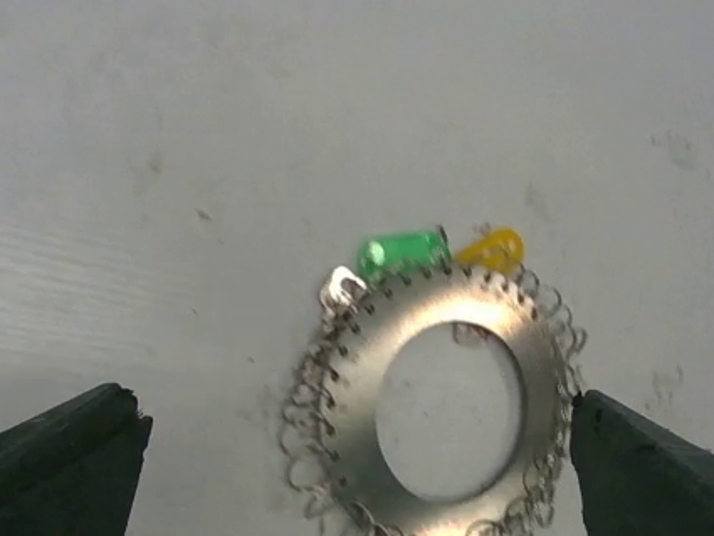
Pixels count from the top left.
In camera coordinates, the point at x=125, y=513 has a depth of 13.8 centimetres.
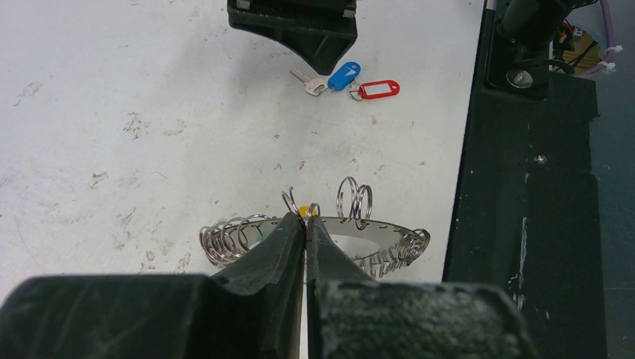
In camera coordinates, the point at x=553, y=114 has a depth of 36.2 centimetres.
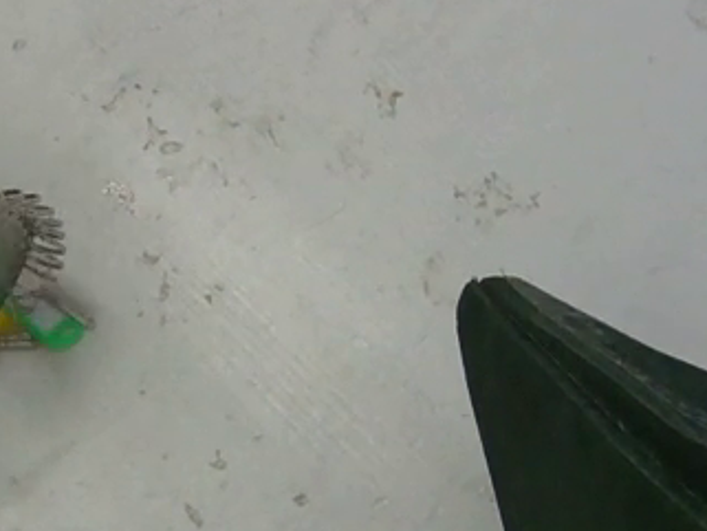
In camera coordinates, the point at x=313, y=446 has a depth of 41.6 centimetres.
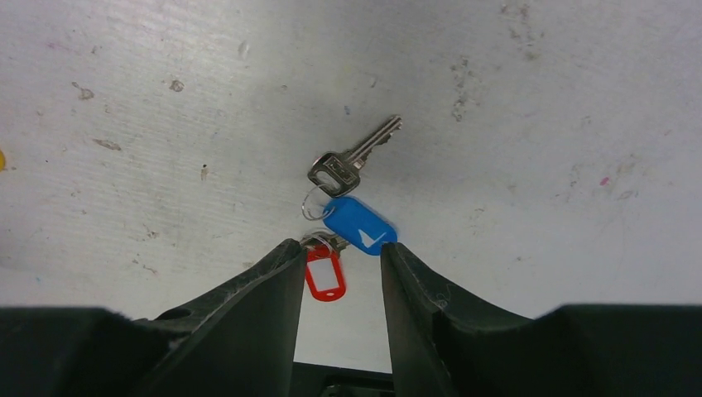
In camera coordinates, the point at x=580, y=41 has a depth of 15.0 centimetres.
